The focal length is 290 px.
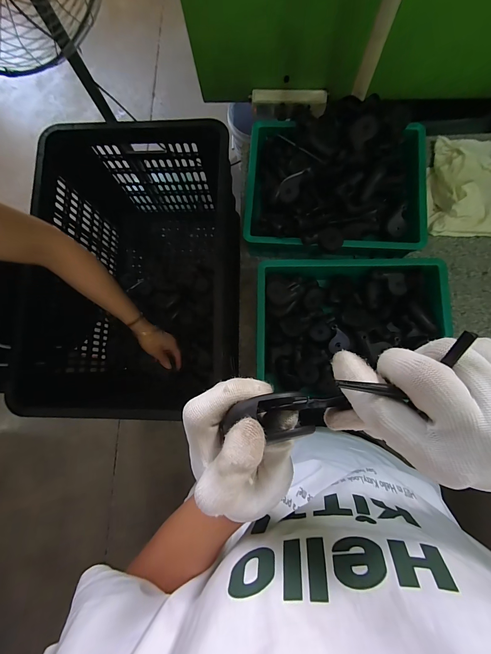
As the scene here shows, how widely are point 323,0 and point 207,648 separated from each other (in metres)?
0.862

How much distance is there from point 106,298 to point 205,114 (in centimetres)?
141.9

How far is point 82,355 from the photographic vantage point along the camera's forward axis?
653mm

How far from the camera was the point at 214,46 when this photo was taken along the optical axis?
582 millimetres

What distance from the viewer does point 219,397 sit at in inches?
6.40

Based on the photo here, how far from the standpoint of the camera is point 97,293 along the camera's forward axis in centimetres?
52.1

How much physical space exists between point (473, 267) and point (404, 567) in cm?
61.4

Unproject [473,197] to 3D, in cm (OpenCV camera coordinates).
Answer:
(43.5, -24.6, 54.4)

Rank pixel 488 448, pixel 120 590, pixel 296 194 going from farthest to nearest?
pixel 296 194, pixel 120 590, pixel 488 448

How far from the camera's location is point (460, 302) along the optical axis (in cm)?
58.5

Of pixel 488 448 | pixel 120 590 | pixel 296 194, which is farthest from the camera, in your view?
pixel 296 194

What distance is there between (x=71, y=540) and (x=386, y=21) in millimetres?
1925

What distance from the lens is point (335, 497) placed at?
26.6cm

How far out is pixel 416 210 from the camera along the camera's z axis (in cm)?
54.0

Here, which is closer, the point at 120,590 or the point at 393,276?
the point at 120,590

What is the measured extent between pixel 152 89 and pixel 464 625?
2067 millimetres

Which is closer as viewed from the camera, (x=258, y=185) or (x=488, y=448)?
(x=488, y=448)

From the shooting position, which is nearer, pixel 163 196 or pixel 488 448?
pixel 488 448

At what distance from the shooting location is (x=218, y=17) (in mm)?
542

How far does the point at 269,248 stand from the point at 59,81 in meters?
1.780

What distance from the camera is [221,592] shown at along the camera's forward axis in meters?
0.203

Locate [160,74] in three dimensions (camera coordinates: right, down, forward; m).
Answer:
(-0.457, -1.358, 1.536)

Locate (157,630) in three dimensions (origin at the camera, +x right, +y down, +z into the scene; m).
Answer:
(-0.068, 0.234, 0.220)
